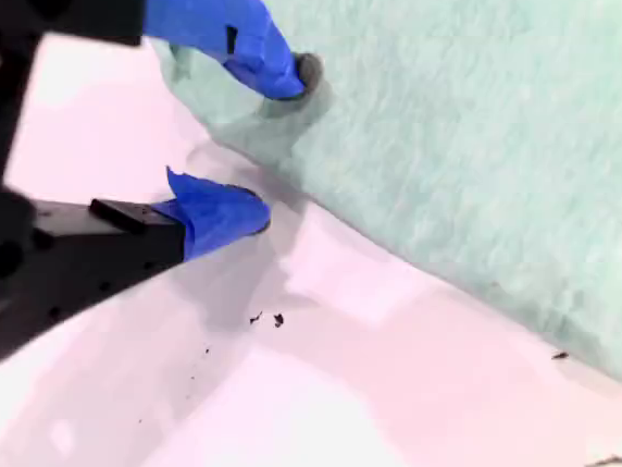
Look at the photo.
Operator: Can you tell me which is farther away, the spot at pixel (324, 90) or the spot at pixel (124, 300)?
Robot: the spot at pixel (124, 300)
Operator: Which object lies further away from the lens, the spot at pixel (377, 294) or the spot at pixel (66, 125)?
Robot: the spot at pixel (66, 125)
Operator: how far away is the spot at pixel (562, 416) from the spot at pixel (66, 125)
Robot: around 20.3 cm
Operator: Kindly provide the distance between the spot at pixel (124, 300) and the spot at pixel (377, 294).
Robot: around 9.4 cm
Operator: From where this photo was taken, how far away is the spot at pixel (189, 319)?
Robot: around 15.9 cm
Operator: What distance is the spot at pixel (107, 462) from the camera at?
Robot: around 16.5 cm
Operator: What's the depth to the spot at pixel (562, 416)?
Robot: around 10.6 cm
